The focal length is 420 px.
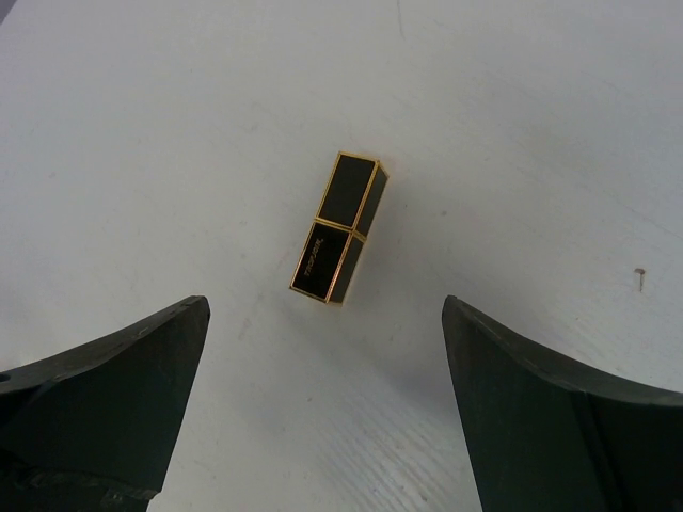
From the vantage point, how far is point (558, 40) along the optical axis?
0.674 ft

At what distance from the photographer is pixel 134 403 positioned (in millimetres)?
99

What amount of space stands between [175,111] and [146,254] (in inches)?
3.91

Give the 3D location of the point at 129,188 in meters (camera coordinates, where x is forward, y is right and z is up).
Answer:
(0.285, -0.146, 0.051)

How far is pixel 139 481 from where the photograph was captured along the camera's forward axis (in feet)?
0.34

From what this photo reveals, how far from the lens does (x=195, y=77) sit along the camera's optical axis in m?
0.28

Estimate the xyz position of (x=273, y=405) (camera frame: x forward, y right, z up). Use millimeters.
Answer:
(224, -37, -77)

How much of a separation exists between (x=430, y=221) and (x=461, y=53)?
0.09 meters

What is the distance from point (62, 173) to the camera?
31.1cm

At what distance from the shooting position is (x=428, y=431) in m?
0.20

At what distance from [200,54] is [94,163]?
0.11 metres

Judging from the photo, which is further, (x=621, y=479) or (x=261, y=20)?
(x=261, y=20)

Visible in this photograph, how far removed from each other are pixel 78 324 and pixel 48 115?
0.17m

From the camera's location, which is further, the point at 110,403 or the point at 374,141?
the point at 374,141

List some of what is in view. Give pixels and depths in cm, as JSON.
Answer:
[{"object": "black-and-gold lipstick tube", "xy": [339, 226], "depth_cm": 20.4}]

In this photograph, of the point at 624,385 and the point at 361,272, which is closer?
the point at 624,385

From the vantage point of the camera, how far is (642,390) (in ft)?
0.24

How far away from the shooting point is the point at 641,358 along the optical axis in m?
0.17
